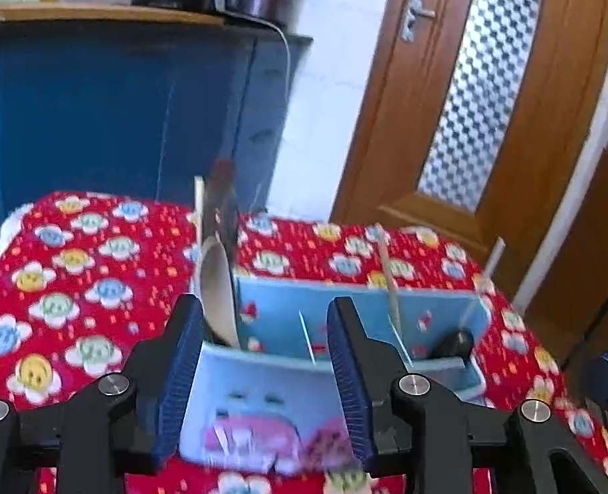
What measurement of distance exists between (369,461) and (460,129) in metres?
1.542

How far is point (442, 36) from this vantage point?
1.289 metres

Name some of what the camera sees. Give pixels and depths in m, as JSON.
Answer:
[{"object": "red flowered bench", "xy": [58, 311], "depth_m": 0.291}]

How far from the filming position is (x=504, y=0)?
1157 mm

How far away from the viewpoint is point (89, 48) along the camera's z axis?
0.600m

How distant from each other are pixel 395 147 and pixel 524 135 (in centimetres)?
51.4

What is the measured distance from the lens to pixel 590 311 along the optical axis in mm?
1063

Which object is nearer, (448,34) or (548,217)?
(448,34)

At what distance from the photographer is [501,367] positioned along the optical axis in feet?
1.215

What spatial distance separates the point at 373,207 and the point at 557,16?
42.13 inches

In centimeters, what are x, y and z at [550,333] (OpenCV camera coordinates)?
(88.2, 33.0, 125.9)

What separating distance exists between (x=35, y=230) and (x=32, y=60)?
351 millimetres

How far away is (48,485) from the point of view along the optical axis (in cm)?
17.6

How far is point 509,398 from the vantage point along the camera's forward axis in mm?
353

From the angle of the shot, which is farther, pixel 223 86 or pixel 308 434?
pixel 223 86

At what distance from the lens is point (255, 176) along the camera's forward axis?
1.599 metres

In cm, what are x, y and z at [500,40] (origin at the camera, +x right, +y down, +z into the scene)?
(73.2, -71.6, 122.7)

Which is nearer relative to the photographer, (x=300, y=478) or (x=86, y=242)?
(x=300, y=478)
